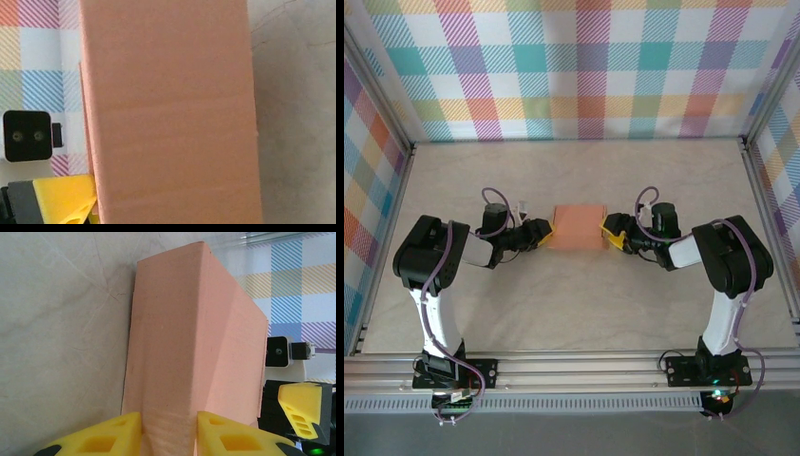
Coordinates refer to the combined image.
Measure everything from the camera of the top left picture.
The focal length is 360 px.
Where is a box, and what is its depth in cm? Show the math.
Position in the image: (168, 134)
Endpoints: (96, 178), (258, 168)
Size in the image = √((258 - 96)² + (178 - 168)²) = 162 px
True size ≈ 3.8 cm
Depth = focal length · true size / size in the image = 360 · 3.8 / 162 = 8.4 cm
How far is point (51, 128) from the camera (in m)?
0.31
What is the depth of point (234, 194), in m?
0.08
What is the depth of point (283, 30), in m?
0.12
